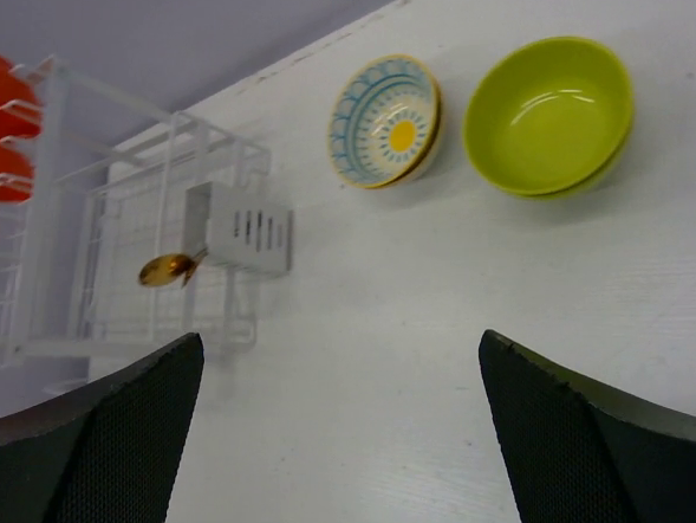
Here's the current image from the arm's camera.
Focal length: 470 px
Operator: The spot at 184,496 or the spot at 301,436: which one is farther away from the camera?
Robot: The spot at 184,496.
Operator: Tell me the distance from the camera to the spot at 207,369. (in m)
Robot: About 0.620m.
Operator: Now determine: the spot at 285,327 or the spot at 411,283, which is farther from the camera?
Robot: The spot at 285,327.
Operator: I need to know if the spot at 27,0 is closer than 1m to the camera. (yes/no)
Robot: Yes.
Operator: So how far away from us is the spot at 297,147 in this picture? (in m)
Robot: About 0.586m.
